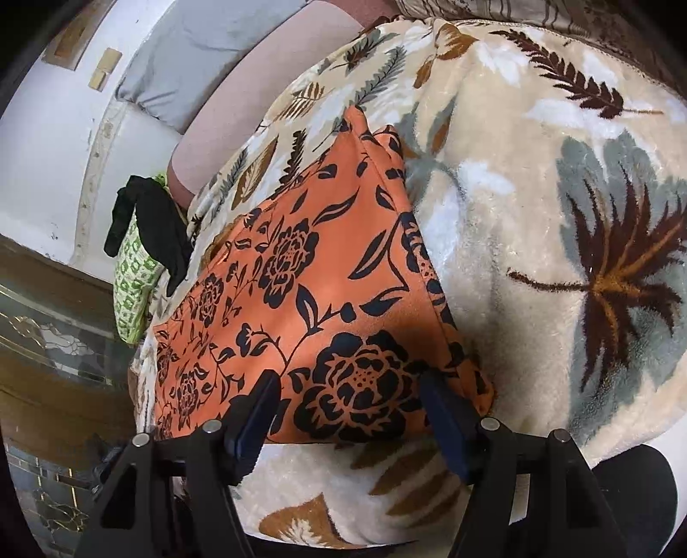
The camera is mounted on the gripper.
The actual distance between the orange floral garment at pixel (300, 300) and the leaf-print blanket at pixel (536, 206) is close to 15 cm.
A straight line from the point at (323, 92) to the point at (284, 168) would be 20 cm long.
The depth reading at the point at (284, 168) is 35 cm.
